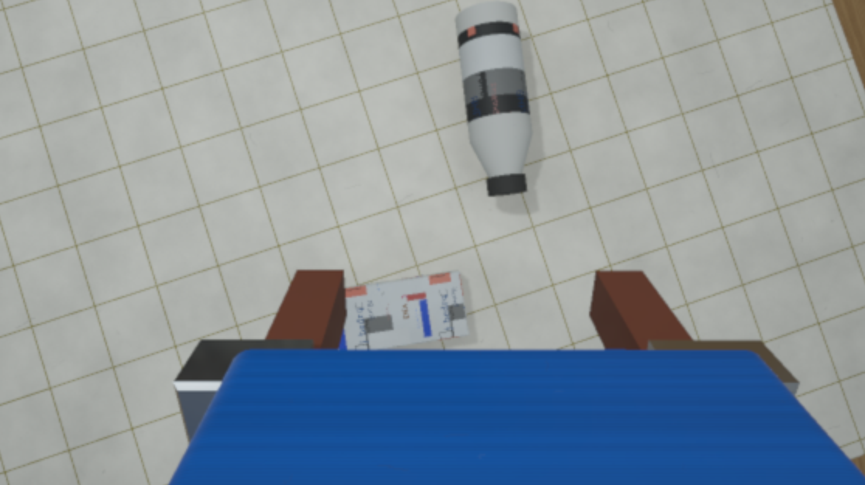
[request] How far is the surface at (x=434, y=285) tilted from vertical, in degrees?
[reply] 90
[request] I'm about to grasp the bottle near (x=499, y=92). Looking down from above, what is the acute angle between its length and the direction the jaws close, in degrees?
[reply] 83
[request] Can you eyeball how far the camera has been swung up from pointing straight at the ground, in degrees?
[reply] 2
